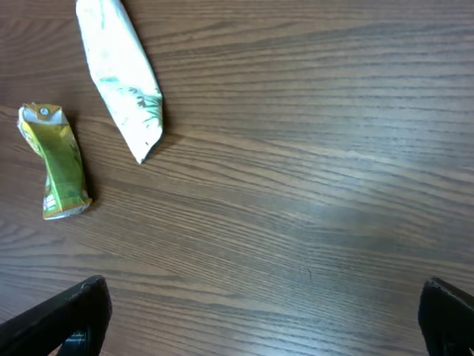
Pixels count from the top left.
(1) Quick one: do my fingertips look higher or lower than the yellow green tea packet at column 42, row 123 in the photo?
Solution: lower
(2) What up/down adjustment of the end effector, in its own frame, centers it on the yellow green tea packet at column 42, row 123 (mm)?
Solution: 26 millimeters down
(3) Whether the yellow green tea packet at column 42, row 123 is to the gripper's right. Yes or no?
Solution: no
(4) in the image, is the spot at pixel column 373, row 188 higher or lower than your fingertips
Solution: higher
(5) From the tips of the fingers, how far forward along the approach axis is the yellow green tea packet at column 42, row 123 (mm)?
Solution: 291 millimeters
